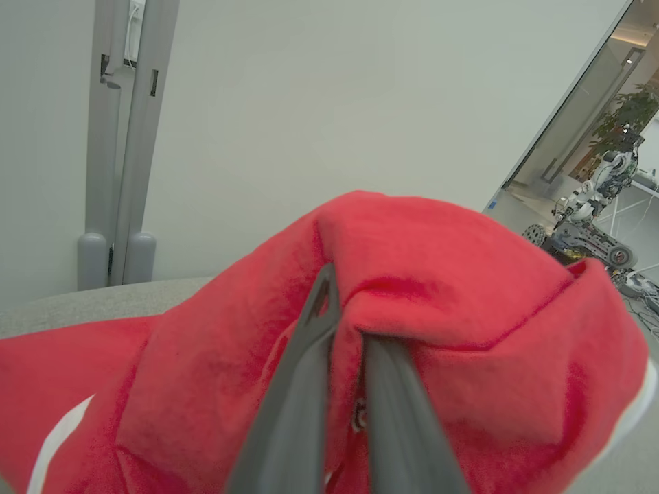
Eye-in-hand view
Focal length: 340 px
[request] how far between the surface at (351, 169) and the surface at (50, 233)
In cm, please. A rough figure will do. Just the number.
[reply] 53
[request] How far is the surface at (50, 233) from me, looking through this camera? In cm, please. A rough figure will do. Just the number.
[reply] 50
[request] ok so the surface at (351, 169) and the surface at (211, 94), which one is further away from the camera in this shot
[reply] surface at (351, 169)
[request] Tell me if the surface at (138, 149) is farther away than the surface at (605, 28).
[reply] nope
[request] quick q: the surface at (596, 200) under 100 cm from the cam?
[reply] nope
